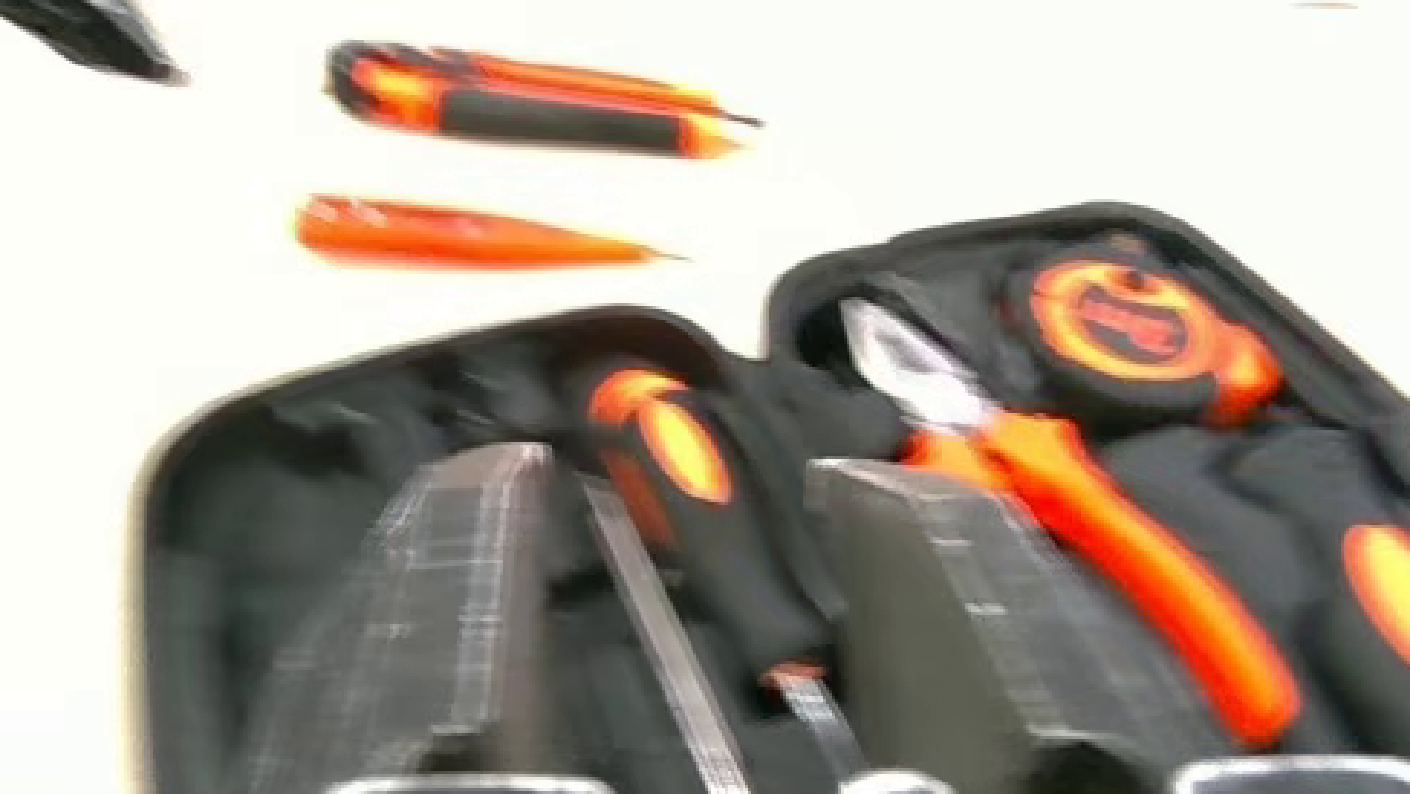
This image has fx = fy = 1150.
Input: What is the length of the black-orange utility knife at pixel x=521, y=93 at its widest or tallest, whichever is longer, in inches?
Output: The longest side of the black-orange utility knife at pixel x=521, y=93 is approximately 5.7 in.
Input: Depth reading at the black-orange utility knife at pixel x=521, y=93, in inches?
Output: In this image, the depth of the black-orange utility knife at pixel x=521, y=93 is roughly 14.7 in.
